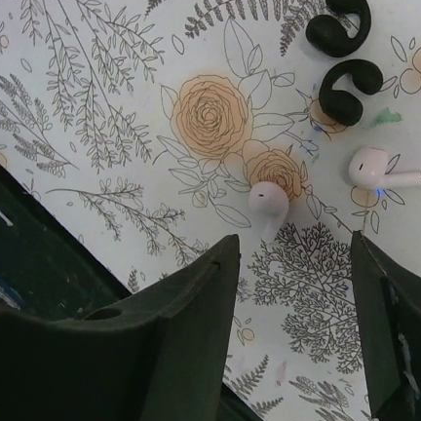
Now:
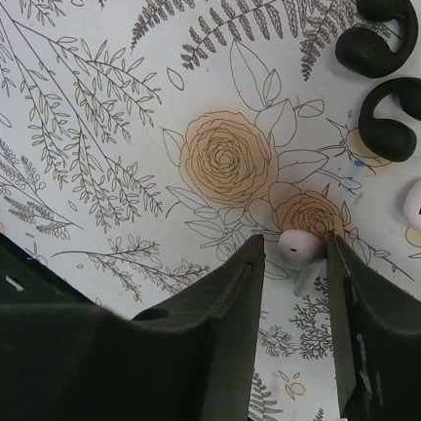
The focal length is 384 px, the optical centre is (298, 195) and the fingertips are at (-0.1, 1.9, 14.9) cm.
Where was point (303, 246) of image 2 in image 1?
[268, 197]
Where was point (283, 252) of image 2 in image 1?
[249, 203]
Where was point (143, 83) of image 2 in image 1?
[151, 45]
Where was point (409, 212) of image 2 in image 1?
[353, 171]
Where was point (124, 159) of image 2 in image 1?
[124, 108]
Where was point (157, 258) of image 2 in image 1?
[140, 201]
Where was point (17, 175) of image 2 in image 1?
[28, 115]
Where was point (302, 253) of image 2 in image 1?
[266, 204]
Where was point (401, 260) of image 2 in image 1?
[346, 217]
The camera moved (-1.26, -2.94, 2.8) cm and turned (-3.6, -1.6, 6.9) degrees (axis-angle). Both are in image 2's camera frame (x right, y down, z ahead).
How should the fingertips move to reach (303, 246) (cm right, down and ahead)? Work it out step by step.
In image 1: (268, 197)
Lens distortion: small
Corrected for the turn = (268, 197) rotated by (3.6, 1.6, -6.9) degrees = (278, 176)
Shift in y = 176 - 246 = -70 px
Pixels from centre = 176 - 195 = -19 px
Depth = (focal length · move down - pixels from centre · move ahead) / shift = (384 · (-2.94) - (-19) · 2.8) / (-70) = (-1128.96 - (-53.2)) / (-70) = -1075.76 / (-70) = 15.4 cm
Right of the camera = (x - centre x) · depth / focal length = (303 - 298) · 15.4 / 384 = 0.2 cm
Down from the camera = (y - centre y) · depth / focal length = (246 - 195) · 15.4 / 384 = 2.0 cm
Offset = (right, down, depth) - fingertips = (0.2, 2.0, 15.4) - (-0.1, 1.9, 14.9) = (0.3, 0.1, 0.5) cm
Is that point where the fingertips would close? yes
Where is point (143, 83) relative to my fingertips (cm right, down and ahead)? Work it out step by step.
In image 1: (151, 45)
Lens distortion: small
Corrected for the turn = (151, 45) rotated by (3.6, 1.6, -6.9) degrees = (141, 37)
Shift in y = 37 - 83 = -46 px
Pixels from centre = 37 - 195 = -158 px
Depth = (focal length · move down - pixels from centre · move ahead) / shift = (384 · (-2.94) - (-158) · 2.8) / (-46) = (-1128.96 - (-442.4)) / (-46) = -686.56 / (-46) = 14.9 cm
Right of the camera = (x - centre x) · depth / focal length = (143 - 298) · 14.9 / 384 = -6.0 cm
Down from the camera = (y - centre y) · depth / focal length = (83 - 195) · 14.9 / 384 = -4.3 cm
Offset = (right, down, depth) - fingertips = (-6.0, -4.3, 14.9) - (-0.1, 1.9, 14.9) = (-5.9, -6.2, 0.0) cm
Is that point where the fingertips would close? no
